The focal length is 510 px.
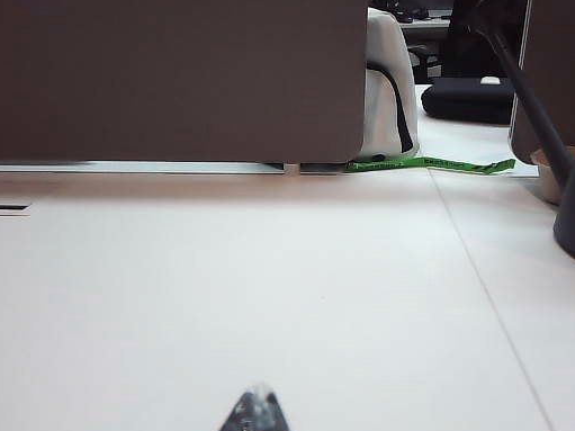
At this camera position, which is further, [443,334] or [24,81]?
[24,81]

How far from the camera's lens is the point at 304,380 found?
1.184 feet

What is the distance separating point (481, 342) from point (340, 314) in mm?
111

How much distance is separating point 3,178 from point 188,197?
0.962ft

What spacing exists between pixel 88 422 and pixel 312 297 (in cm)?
19.7

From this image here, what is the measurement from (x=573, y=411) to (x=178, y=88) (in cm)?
57.0

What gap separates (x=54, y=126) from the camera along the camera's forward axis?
0.725 meters

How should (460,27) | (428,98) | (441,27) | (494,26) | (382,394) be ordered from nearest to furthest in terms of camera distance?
(382,394) → (494,26) → (428,98) → (460,27) → (441,27)

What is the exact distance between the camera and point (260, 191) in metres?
0.682

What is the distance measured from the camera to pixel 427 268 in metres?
0.493

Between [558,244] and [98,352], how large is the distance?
1.475 feet

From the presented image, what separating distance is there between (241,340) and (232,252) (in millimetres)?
145

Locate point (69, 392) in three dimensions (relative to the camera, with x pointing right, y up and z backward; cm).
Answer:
(-14.8, -11.9, -36.0)

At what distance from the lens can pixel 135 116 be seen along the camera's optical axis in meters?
0.709

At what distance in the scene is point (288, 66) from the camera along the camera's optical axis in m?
0.664

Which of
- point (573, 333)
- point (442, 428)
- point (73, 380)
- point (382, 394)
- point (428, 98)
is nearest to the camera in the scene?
point (442, 428)

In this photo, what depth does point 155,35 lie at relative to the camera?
65.9 centimetres

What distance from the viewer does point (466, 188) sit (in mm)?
676

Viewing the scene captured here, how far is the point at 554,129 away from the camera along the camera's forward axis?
0.587m

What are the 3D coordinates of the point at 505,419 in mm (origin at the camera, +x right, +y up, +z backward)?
(137, -127, -323)

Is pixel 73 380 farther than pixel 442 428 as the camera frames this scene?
Yes

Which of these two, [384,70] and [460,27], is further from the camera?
[460,27]

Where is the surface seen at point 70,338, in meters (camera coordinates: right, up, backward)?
(-0.170, -0.096, -0.415)
